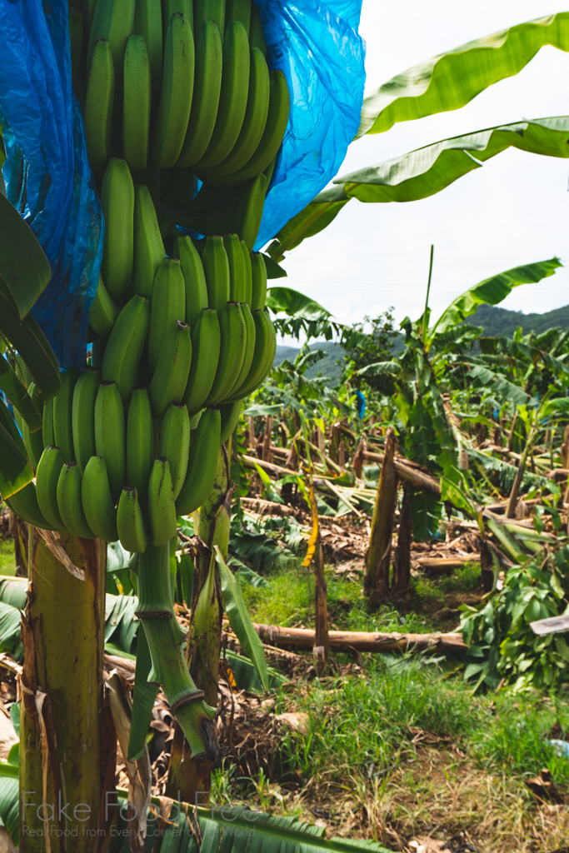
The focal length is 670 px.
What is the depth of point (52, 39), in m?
0.786
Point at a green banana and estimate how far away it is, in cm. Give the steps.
Position in the image: (174, 93)
Endpoints: (164, 168), (182, 14)
Span in pixels = √((182 - 164)² + (168 - 14)²) = 155 px
True span ≈ 19.4 cm
Depth = focal length × true span / span in pixels = 670 × 19.4 / 155 = 83.9 cm
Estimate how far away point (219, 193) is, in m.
1.000
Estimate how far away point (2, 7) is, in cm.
73.3
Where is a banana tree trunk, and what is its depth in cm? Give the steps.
Position in the image: (205, 634)
Endpoints: (187, 800), (227, 445)
Span in pixels = √((227 - 187)² + (800 - 445)²) = 357 px
True span ≈ 79.4 cm
Depth = focal length × true span / span in pixels = 670 × 79.4 / 357 = 149.0 cm
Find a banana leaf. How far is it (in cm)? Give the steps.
Position in the image: (241, 618)
Endpoints: (215, 546), (268, 688)
Span in pixels = √((268 - 215)² + (688 - 546)²) = 152 px
True span ≈ 33.4 cm
Depth = focal length × true span / span in pixels = 670 × 33.4 / 152 = 147.2 cm
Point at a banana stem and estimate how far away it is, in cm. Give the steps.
Position in the image: (172, 655)
Endpoints: (143, 553), (205, 760)
Span in pixels = √((205 - 143)² + (760 - 553)²) = 216 px
True span ≈ 27.6 cm
Depth = focal length × true span / span in pixels = 670 × 27.6 / 216 = 85.6 cm
